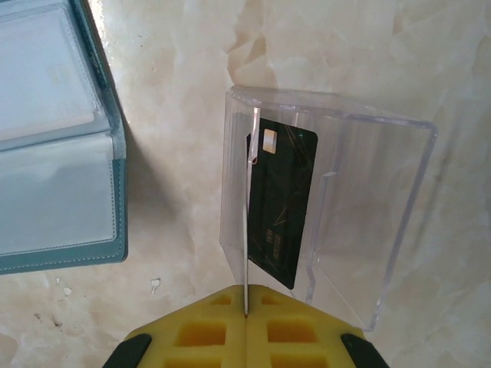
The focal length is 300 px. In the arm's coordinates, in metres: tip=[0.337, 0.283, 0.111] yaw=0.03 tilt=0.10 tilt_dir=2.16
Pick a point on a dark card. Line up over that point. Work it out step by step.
Dark card: at (284, 168)
Going straight down, the gripper lands at: (253, 203)
Offset right in the image ≈ 0.015 m
Offset up in the image ≈ 0.023 m
Image right, in the arm's axes = (cos(yaw), sin(yaw)) = (cos(0.03), sin(0.03)) = (1.000, 0.030)
Image up, in the arm's axes = (-sin(yaw), cos(yaw)) = (-0.030, 1.000)
Move = offset right · image right + offset up · image up = 0.015 · (1.000, 0.030) + 0.023 · (-0.030, 1.000) = (0.014, 0.023) m
New position = tip + move = (0.337, 0.283) + (0.014, 0.023) = (0.351, 0.306) m
Length of the move = √(0.014² + 0.023²) = 0.027 m
Lined up to begin with (within 0.02 m)? 0.027 ≥ 0.02, so no
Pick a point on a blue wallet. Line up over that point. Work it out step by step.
Blue wallet: at (64, 146)
Going straight down, the gripper lands at: (253, 203)
Offset right in the image ≈ -0.109 m
Offset up in the image ≈ 0.027 m
Image right, in the arm's axes = (cos(yaw), sin(yaw)) = (cos(0.03), sin(0.03)) = (1.000, 0.030)
Image up, in the arm's axes = (-sin(yaw), cos(yaw)) = (-0.030, 1.000)
Move = offset right · image right + offset up · image up = -0.109 · (1.000, 0.030) + 0.027 · (-0.030, 1.000) = (-0.110, 0.024) m
New position = tip + move = (0.337, 0.283) + (-0.110, 0.024) = (0.227, 0.307) m
Length of the move = √((-0.110)² + 0.024²) = 0.113 m
Lined up to begin with (within 0.02 m)? 0.113 ≥ 0.02, so no
